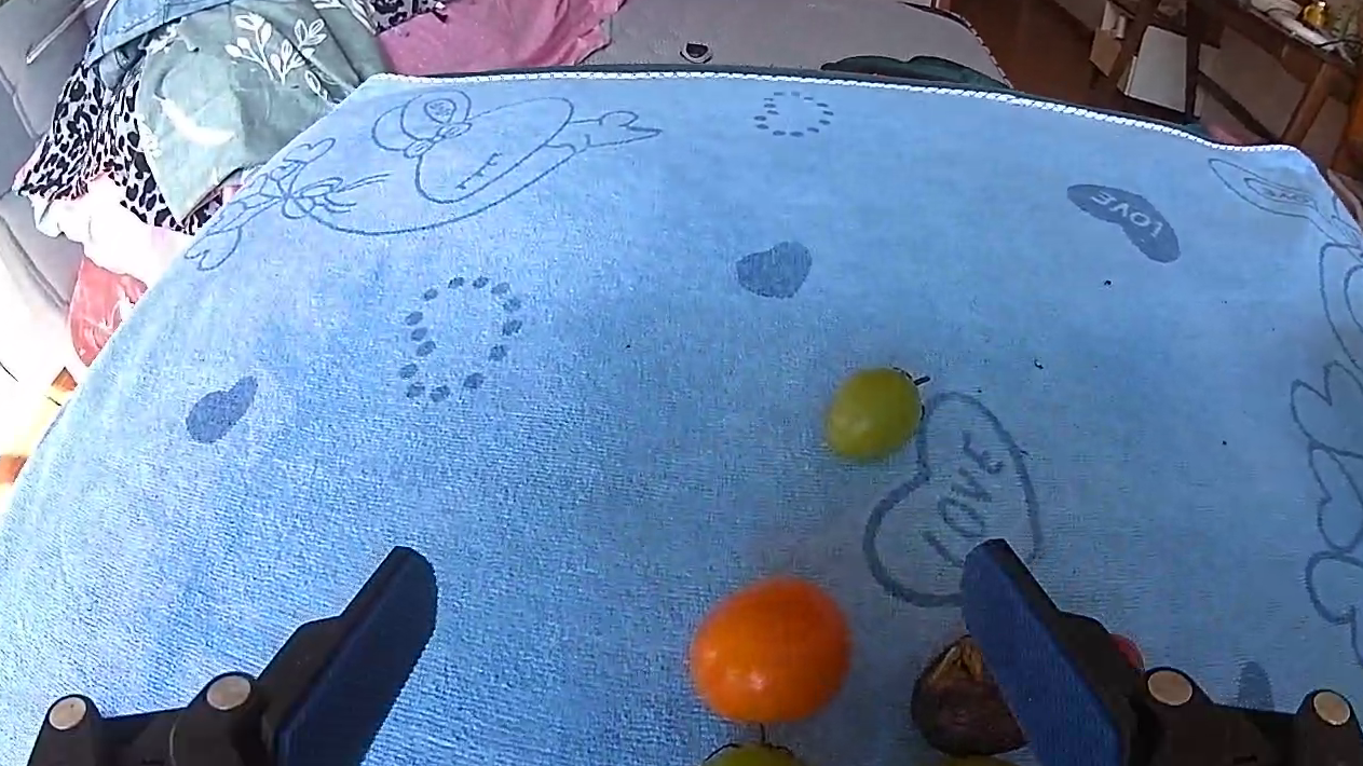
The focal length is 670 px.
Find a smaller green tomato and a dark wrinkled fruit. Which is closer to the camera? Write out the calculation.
Smaller green tomato: pixel (875, 406), depth ≈ 19.5 cm
Dark wrinkled fruit: pixel (959, 708), depth ≈ 12.7 cm
Comparison: 12.7 < 19.5
Closer to the camera: dark wrinkled fruit
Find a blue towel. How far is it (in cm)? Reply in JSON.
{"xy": [540, 333], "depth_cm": 24.3}
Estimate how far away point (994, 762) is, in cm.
11.5
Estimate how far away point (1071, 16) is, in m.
3.403
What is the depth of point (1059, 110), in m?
0.418
